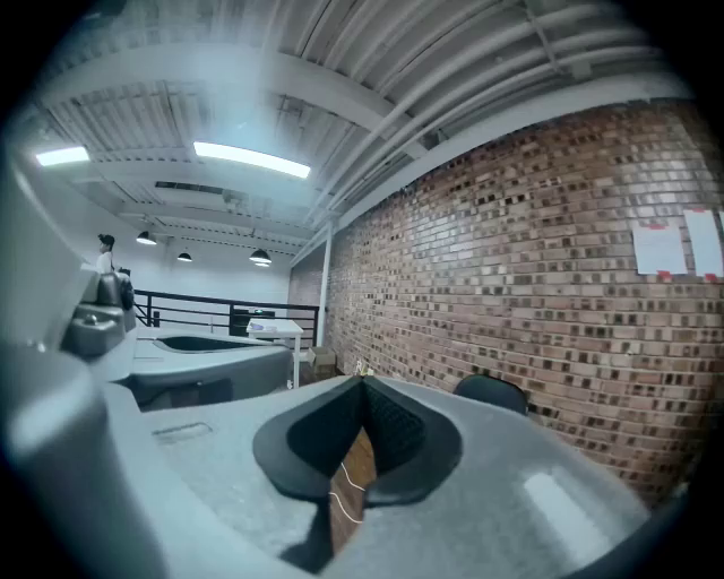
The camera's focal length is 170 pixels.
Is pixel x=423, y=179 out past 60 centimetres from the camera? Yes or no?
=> yes
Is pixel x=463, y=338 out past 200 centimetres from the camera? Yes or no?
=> no
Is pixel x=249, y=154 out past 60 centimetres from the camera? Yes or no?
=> yes
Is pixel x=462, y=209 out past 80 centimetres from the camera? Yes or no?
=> yes
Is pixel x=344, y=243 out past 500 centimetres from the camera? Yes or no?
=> no
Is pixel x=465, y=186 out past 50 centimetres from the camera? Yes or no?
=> yes
